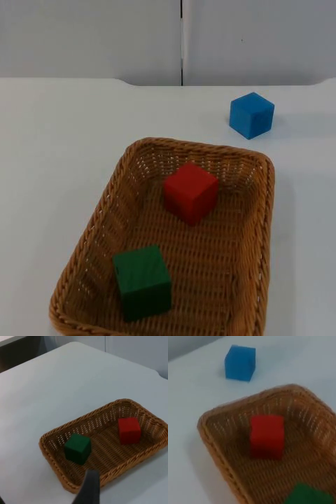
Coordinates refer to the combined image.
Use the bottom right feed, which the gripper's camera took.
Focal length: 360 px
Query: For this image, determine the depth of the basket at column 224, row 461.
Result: I'd say 49.6 centimeters.
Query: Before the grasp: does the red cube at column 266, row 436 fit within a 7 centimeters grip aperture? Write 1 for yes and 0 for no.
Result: 1
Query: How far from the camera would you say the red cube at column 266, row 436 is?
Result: About 52.5 centimeters.
